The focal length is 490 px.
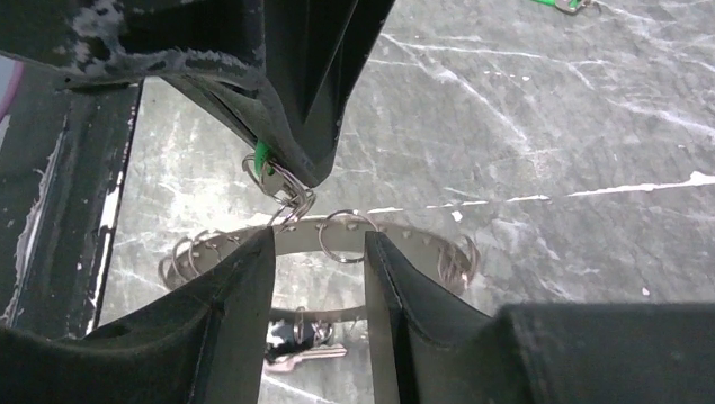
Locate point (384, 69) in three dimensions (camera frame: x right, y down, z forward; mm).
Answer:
(22, -109, 399)

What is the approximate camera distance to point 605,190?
33.6cm

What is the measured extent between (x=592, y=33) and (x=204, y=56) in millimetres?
402

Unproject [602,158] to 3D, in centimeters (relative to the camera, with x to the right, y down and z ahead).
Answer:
(17.1, -3.1, 34.5)

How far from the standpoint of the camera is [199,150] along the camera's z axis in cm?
38.7

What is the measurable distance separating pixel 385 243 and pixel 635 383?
10.0 centimetres

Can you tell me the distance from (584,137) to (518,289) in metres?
0.12

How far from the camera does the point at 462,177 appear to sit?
35.1 cm

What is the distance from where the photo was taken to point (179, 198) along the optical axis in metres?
0.37

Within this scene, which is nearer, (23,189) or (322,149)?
(322,149)

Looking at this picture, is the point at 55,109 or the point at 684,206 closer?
the point at 684,206

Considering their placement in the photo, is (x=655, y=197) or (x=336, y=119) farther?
(x=655, y=197)

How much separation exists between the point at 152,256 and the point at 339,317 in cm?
14.7

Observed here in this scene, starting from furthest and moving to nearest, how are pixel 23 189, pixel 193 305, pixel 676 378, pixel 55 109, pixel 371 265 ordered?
pixel 55 109
pixel 23 189
pixel 371 265
pixel 193 305
pixel 676 378

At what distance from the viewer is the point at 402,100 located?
15.12 inches

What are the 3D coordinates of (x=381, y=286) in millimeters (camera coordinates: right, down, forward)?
(5, 17, 98)

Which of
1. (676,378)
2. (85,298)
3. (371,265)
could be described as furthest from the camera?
(85,298)

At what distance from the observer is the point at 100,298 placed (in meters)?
0.34

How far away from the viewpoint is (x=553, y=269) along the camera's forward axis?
31.9 centimetres

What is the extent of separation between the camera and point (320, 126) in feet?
0.47

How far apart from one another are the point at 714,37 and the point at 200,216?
414 mm

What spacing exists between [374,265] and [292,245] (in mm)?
233

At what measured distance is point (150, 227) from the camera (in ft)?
1.19
